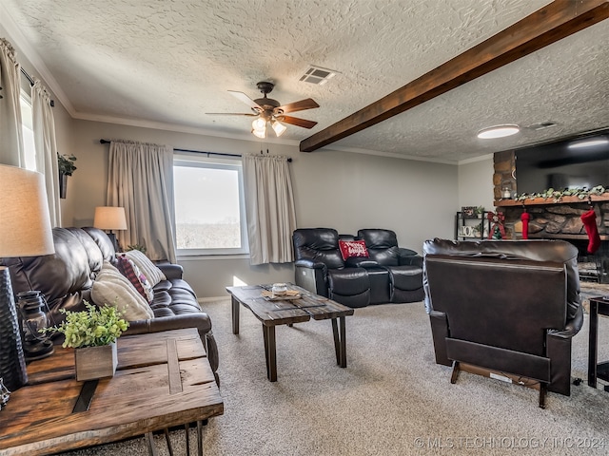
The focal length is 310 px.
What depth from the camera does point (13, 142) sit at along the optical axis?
1855mm

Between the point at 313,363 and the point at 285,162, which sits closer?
the point at 313,363

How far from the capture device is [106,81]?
2.96 m

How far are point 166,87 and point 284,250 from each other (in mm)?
2678

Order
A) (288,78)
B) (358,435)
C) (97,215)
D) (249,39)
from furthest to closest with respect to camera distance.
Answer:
1. (97,215)
2. (288,78)
3. (249,39)
4. (358,435)

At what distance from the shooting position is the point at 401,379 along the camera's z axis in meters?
2.14

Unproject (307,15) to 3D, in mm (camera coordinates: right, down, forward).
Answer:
(22, -1415, 2057)

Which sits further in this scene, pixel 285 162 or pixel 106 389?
pixel 285 162

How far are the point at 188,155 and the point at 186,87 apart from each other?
4.61ft

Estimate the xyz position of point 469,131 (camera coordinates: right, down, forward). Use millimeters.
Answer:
(2406, -1407, 4504)

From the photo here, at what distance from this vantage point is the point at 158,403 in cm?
90

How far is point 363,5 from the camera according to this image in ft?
6.42

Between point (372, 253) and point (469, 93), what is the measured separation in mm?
2644

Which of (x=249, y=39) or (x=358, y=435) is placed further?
(x=249, y=39)

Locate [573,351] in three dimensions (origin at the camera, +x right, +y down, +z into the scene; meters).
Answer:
(2.21, 1.02, 2.54)

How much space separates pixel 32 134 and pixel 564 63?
14.5 feet

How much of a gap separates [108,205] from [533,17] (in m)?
4.50

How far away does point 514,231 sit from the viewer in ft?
17.9

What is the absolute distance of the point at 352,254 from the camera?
4781 mm

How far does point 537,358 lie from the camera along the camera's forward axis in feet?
5.88

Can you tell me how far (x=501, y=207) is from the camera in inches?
220

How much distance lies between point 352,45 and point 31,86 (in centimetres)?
246

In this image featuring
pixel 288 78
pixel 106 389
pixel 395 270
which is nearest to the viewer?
pixel 106 389
